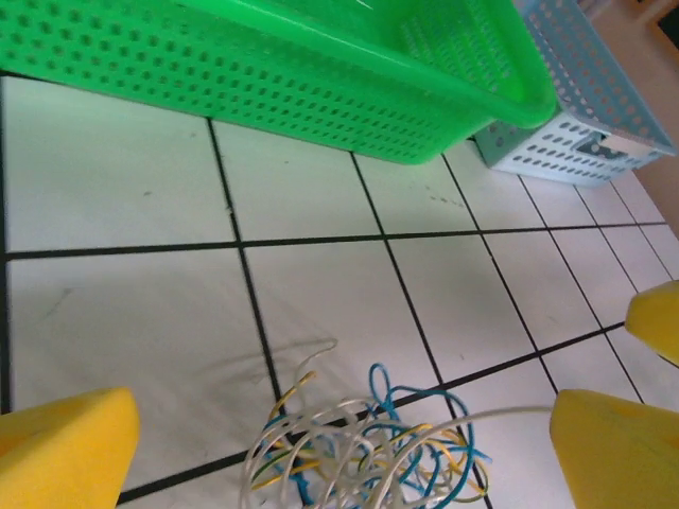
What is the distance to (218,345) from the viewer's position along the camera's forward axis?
0.192m

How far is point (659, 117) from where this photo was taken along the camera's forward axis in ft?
1.996

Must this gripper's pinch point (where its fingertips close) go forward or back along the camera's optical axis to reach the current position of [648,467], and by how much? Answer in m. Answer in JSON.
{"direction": "back", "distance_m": 0.027}

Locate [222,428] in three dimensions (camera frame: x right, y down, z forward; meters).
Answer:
(-0.049, 0.072, 0.176)

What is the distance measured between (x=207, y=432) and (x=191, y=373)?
2.5 cm

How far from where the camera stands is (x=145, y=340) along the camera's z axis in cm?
17.7

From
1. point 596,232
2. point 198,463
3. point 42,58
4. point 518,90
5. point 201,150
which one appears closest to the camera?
point 198,463

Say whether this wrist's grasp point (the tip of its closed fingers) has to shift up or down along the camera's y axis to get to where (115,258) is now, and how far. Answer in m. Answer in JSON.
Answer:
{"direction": "up", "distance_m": 0.034}

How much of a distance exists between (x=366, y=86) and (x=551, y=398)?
0.236 m

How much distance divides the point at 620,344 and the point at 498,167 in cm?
18.6

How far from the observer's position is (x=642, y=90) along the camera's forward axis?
2.049 feet

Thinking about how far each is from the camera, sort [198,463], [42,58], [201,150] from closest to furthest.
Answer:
[198,463] → [42,58] → [201,150]

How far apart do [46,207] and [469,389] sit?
0.241 meters

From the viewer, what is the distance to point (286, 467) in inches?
6.97

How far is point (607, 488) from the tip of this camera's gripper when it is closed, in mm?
52

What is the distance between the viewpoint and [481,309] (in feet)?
0.953

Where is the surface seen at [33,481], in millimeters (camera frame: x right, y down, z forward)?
(-47, 35, 64)

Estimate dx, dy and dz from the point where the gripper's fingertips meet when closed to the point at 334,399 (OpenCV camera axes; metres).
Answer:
(-0.003, 0.036, 0.113)

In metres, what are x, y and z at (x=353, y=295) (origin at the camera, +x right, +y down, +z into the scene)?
(0.009, 0.022, 0.243)

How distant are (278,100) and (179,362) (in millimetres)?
144

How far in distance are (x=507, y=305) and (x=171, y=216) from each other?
0.236m

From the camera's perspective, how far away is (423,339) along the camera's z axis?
0.829 feet

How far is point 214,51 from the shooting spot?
191mm

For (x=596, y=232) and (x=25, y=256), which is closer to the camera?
(x=25, y=256)

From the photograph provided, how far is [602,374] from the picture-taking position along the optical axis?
1.064 ft

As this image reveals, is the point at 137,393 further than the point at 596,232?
No
